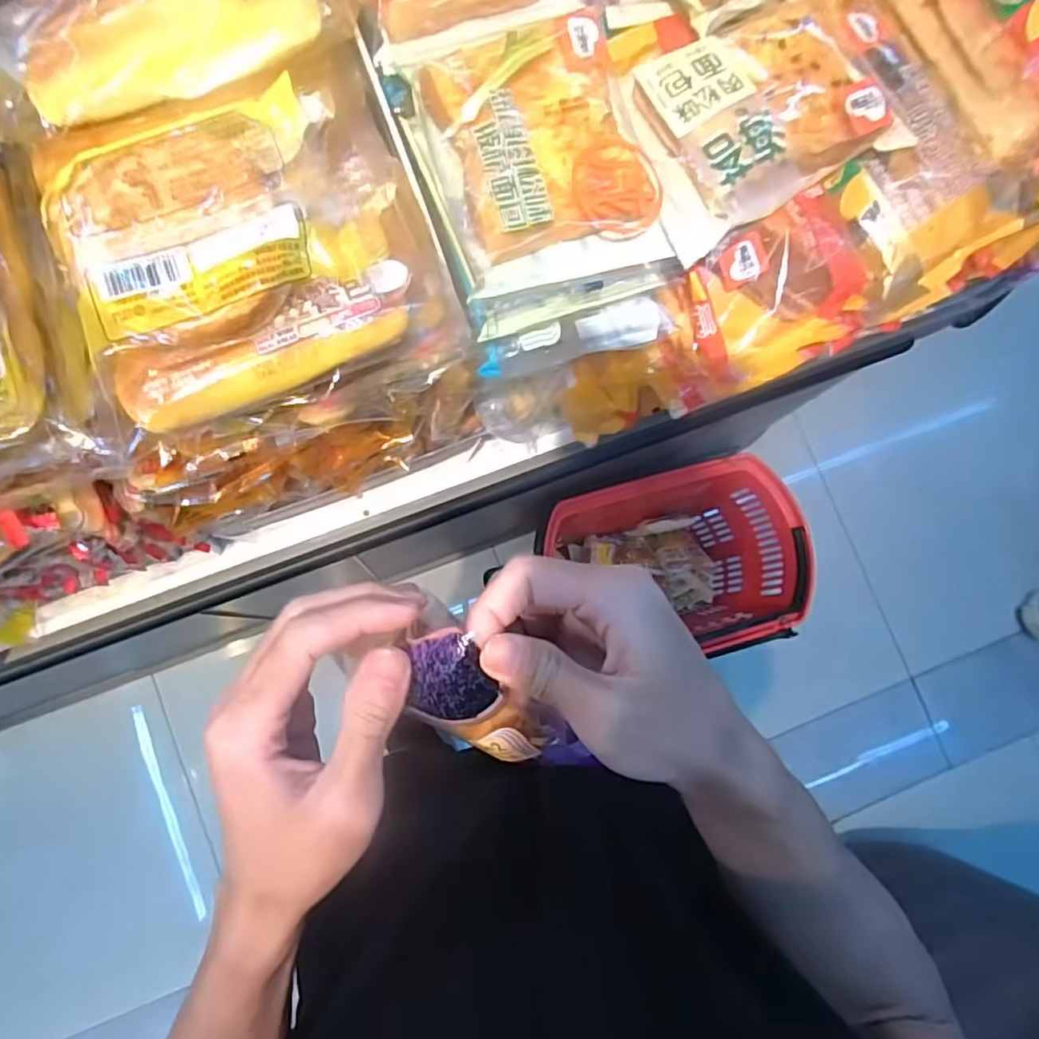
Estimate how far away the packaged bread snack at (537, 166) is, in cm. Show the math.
Opposite edges: (488, 30), (563, 243)
Actual size ≈ 11.0 cm
Size in the image = √((563 - 488)² + (243 - 30)²) = 226 px
Focal length ≈ 620 px
Distance = focal length · actual size / size in the image = 620 · 11.0 / 226 = 30.2 cm
